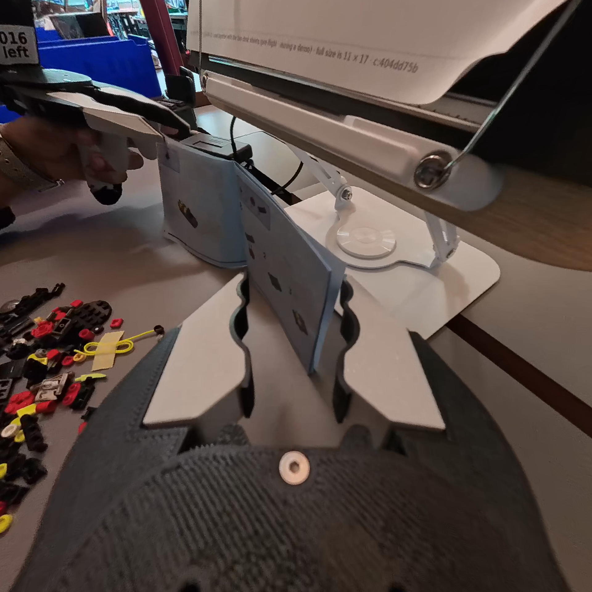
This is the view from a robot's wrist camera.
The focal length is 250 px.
farther from camera: point <498, 233> than point <316, 144>? Answer in JSON.
Answer:
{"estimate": false}
When you look at this photo, can you tell me which of the two, point <463, 302> or point <88, 222>, is positioned farther away from the camera that took it? Answer in JSON.
Answer:
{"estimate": "point <88, 222>"}
Depth to point <408, 511>, please. I need it in centimeters. Roughly is fine. Answer in JSON.
Answer:
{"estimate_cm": 4}
